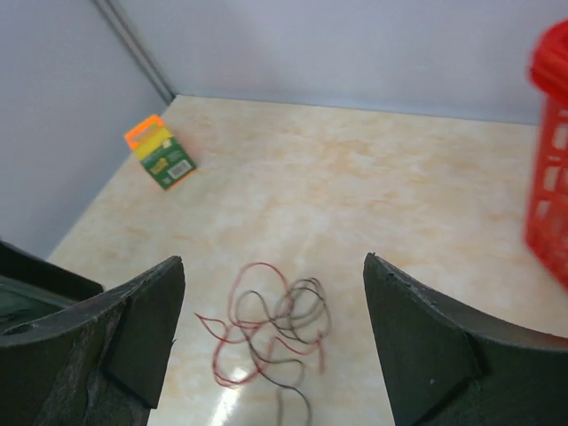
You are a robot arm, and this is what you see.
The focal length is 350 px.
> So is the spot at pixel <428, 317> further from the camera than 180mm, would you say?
nope
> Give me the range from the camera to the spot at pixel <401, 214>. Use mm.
452mm
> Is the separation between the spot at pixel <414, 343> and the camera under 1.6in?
nope
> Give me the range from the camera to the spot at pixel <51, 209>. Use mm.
653mm
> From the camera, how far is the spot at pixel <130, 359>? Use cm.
9.3cm
